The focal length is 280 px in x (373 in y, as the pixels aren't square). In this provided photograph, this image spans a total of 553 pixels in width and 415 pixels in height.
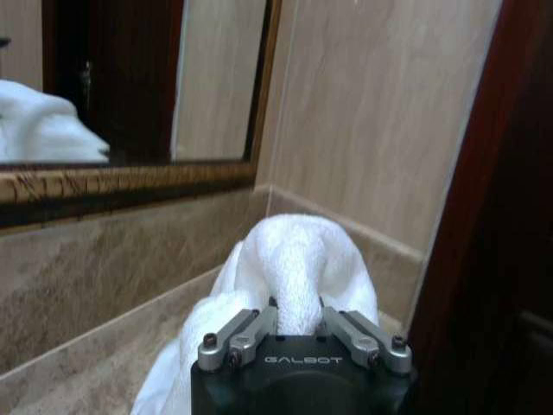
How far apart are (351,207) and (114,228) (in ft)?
1.50

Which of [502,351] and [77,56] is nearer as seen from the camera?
[502,351]

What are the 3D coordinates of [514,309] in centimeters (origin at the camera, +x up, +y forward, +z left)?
(-15.1, 57.0, -48.5)

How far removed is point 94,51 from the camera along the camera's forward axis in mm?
1089

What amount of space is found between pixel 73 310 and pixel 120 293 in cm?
6.1

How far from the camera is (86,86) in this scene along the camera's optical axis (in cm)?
114.3

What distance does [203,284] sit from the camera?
0.55 m

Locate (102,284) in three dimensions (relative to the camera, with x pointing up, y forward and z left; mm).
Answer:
(-73, 375, 238)

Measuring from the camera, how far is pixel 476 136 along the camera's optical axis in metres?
0.49

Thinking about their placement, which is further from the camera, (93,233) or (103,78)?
(103,78)

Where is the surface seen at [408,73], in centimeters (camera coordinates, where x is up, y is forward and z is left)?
(20.8, 55.4, -25.8)

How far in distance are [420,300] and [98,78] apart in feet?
3.94

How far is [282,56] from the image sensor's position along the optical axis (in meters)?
0.66

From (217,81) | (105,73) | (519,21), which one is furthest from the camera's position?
(105,73)

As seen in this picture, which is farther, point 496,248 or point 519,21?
point 496,248

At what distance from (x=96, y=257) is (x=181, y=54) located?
0.60 metres

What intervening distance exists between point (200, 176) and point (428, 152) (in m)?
0.43

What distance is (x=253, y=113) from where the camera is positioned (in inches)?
22.97

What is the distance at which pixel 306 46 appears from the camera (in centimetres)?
64.6

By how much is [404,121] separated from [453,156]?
4.05 inches

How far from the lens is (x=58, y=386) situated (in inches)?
12.09

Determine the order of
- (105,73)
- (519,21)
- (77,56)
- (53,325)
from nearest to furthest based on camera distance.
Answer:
(53,325) → (519,21) → (105,73) → (77,56)

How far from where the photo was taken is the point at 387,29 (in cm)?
56.6
